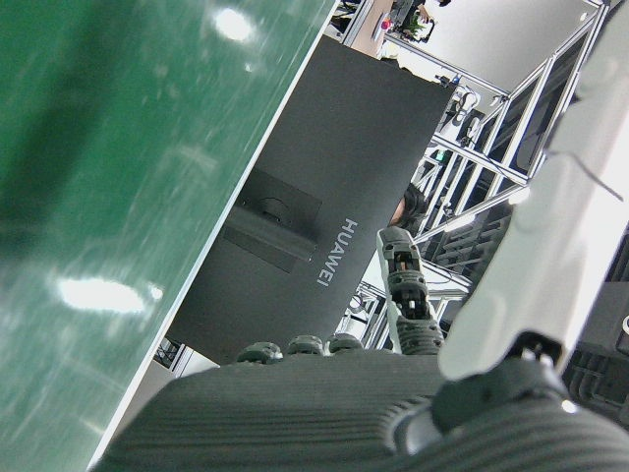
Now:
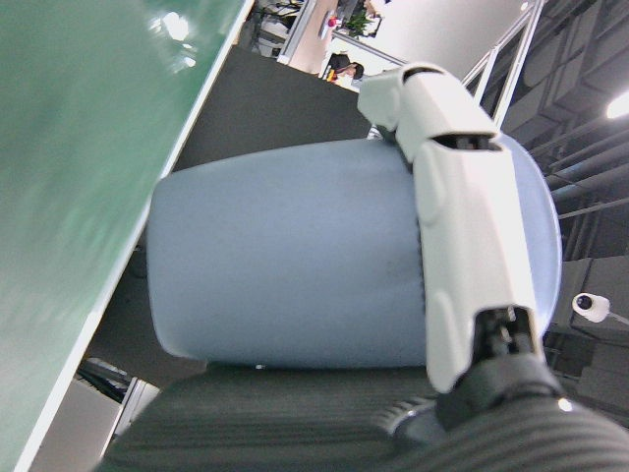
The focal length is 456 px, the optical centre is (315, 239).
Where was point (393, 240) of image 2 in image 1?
out of view
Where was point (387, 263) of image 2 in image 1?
out of view
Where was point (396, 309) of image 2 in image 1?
out of view
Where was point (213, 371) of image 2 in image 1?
on the gripper
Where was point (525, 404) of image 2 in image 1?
on the gripper
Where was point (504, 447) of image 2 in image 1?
on the gripper
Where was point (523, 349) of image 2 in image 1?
on the gripper
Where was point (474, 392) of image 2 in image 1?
on the gripper
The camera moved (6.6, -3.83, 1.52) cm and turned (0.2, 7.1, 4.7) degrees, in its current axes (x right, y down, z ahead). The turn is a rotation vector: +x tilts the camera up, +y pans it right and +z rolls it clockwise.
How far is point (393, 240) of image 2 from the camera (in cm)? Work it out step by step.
In image 1: out of view, so can't triangulate
Estimated depth ~ 10.5 cm
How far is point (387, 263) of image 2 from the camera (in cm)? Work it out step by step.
In image 1: out of view, so can't triangulate
Estimated depth ~ 10.5 cm
